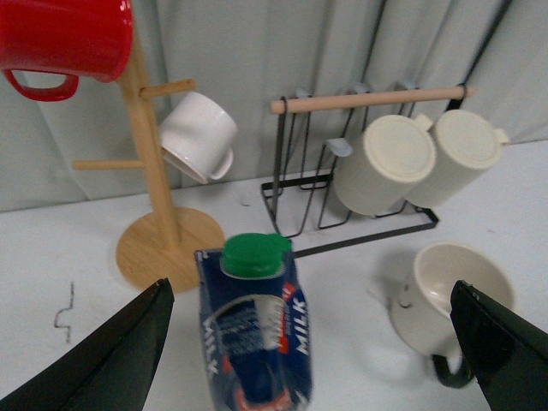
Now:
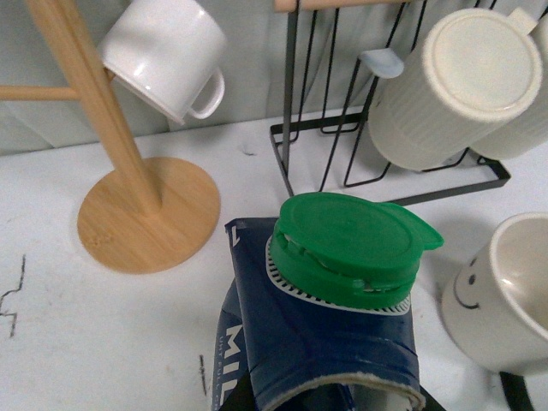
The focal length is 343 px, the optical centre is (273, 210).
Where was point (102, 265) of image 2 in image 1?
[137, 287]
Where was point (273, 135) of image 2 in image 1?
[263, 191]
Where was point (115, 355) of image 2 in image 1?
hidden
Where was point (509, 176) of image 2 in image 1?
[438, 220]
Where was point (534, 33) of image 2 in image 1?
[431, 130]
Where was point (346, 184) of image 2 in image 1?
[320, 227]
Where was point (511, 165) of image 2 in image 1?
[440, 212]
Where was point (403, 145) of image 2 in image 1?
[357, 198]
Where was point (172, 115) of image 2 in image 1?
[200, 176]
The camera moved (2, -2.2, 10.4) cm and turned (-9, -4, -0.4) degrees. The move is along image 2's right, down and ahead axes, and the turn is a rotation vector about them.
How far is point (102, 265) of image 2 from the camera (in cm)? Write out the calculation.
Match in image 1: (137, 287)
Lens distortion: small
With the camera's turn undone = (137, 287) rotated by (9, 4, 0.4) degrees = (166, 230)
Disparity in x = 166 − 102 = 64 px
Pixels from centre = 166 − 273 = -107 px
Depth = (focal length × move right − pixels from centre × move ahead) / disparity = (343 × 2 − (-107) × 10.4) / 64 = (686 − (-1112.8)) / 64 = 1798.8 / 64 = 28.1 cm
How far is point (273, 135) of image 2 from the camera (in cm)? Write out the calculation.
Match in image 1: (263, 191)
Lens distortion: small
With the camera's turn undone = (263, 191) rotated by (9, 4, 0.4) degrees = (287, 136)
Disparity in x = 287 − 273 = 14 px
Pixels from centre = 287 − 273 = 14 px
Depth = (focal length × move right − pixels from centre × move ahead) / disparity = (343 × 2 − 14 × 10.4) / 14 = (686 − 145.6) / 14 = 540.4 / 14 = 38.6 cm
